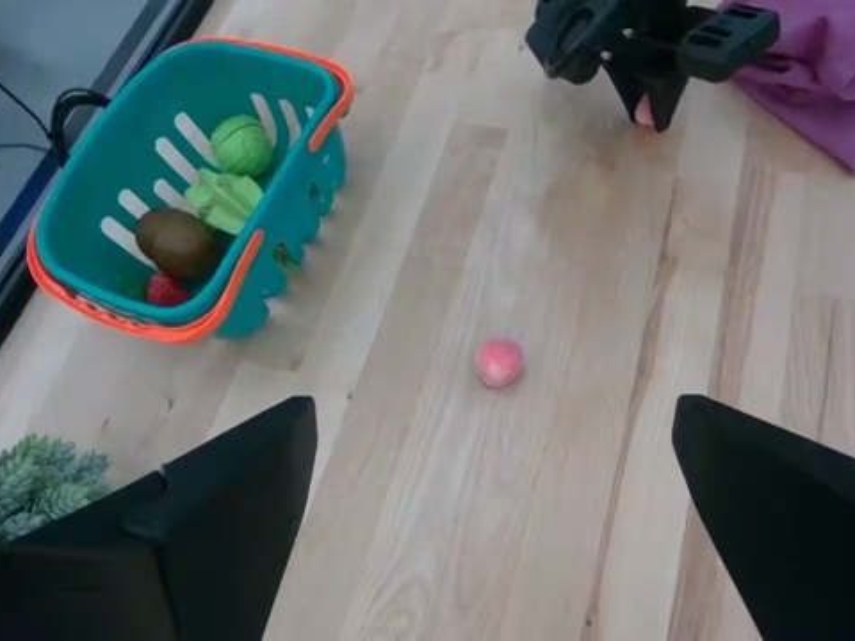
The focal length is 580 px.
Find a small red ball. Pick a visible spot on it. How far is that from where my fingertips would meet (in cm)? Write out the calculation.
Where the fingertips would meet: at (501, 426), depth ≈ 11.0 cm
Small red ball: at (501, 353), depth ≈ 38.8 cm
Ahead = object depth − fingertip depth = 38.8 − 11.0 = 27.8 cm
Right of the fingertips ≈ 2.6 cm
Down from the fingertips ≈ -0.1 cm
Total distance = √(ahead² + right² + down²) = √(27.8² + 2.6² + (-0.1)²) = 27.9 cm
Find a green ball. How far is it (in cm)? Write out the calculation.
Position in the image: (239, 139)
Edges: (228, 120), (256, 176)
Size in the image = √((256 − 228)² + (176 − 120)²) = 63 px
True size ≈ 4.9 cm
Depth = focal length × true size / size in the image = 580 × 4.9 / 63 = 45.1 cm
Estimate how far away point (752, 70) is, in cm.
45.6
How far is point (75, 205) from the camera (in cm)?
40.2
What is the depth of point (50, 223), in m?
0.387
